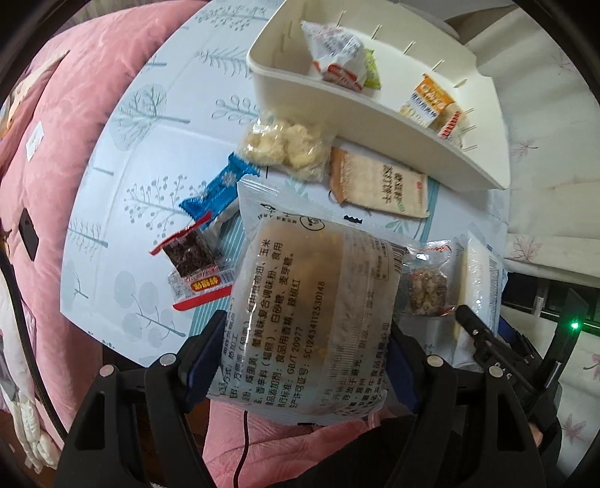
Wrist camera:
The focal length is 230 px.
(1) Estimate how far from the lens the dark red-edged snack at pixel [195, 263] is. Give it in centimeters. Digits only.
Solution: 20.8
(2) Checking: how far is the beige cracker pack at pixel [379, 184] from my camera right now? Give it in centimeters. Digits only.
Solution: 23.7
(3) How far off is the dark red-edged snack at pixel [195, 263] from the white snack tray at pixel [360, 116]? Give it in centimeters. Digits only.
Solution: 20.6
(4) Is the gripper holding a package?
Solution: Yes, a large package with printed text is between its jaws.
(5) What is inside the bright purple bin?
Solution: The bin is cream-white, not purple; it holds a few small snack packets.
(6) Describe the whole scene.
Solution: A black gripper holds a large printed plastic package above a table with a pale blue, tree-patterned covering. Several smaller wrapped snacks lie on the table, and a cream bin with a few packets inside sits at the back. Pink bedding is visible to the left and a pale curtain to the right.
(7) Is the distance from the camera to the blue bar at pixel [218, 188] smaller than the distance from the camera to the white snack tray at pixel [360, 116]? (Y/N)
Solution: N.
